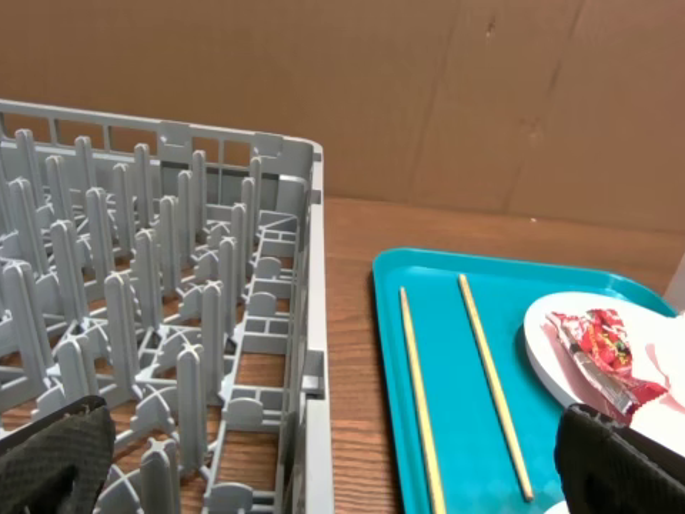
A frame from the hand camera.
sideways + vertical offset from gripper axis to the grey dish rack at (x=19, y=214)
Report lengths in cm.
23.6 cm to the left, 4.9 cm down
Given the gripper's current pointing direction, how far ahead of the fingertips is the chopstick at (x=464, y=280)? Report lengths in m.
approximately 0.331 m
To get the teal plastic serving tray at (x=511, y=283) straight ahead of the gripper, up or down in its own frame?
down
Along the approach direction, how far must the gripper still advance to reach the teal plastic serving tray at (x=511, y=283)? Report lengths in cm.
approximately 34.7 cm
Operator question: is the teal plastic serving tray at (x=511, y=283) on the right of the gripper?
yes
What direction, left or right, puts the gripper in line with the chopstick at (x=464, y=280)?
right
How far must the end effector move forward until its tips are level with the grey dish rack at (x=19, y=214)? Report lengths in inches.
approximately 9.8 in
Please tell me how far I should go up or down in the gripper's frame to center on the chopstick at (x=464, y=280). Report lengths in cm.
14.9 cm down
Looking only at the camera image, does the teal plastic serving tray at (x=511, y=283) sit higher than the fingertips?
yes
